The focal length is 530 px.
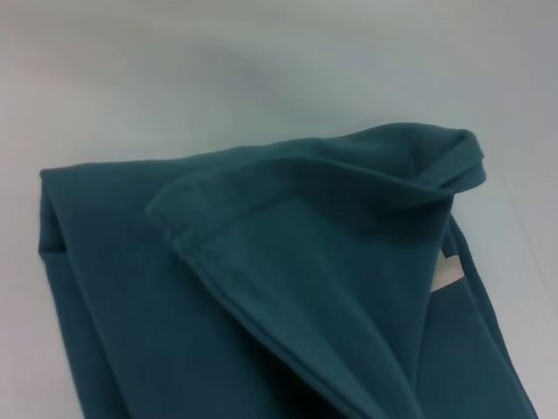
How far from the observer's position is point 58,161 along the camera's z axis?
0.228m

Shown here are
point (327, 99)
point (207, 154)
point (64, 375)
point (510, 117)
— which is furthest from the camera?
point (510, 117)

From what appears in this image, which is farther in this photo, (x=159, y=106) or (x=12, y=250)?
(x=159, y=106)

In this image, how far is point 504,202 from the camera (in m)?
0.370

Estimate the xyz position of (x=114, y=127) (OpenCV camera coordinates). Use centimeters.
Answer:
(-7.9, -3.9, 24.7)

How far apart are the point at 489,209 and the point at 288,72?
6.50 inches

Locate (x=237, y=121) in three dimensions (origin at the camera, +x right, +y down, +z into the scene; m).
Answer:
(-0.025, -0.048, 0.282)

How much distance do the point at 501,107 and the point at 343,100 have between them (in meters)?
0.159

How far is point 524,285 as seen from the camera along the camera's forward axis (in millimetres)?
346

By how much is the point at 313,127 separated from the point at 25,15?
0.511 feet

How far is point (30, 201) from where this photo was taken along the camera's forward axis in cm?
21.6

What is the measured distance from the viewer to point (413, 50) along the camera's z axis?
15.29 inches

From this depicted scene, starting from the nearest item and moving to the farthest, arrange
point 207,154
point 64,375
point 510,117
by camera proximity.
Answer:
1. point 64,375
2. point 207,154
3. point 510,117

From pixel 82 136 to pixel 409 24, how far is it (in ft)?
0.873

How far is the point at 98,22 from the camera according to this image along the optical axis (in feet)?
0.869

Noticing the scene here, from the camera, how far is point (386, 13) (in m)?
0.389

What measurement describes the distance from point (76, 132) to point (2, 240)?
0.191 feet

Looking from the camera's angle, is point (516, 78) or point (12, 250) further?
point (516, 78)

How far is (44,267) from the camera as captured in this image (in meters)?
0.209

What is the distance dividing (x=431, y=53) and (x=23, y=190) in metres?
0.303

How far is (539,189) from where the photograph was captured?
39.7 cm

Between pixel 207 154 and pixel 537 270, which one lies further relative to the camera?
pixel 537 270

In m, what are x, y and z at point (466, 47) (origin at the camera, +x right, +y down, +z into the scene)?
(0.146, -0.131, 0.426)
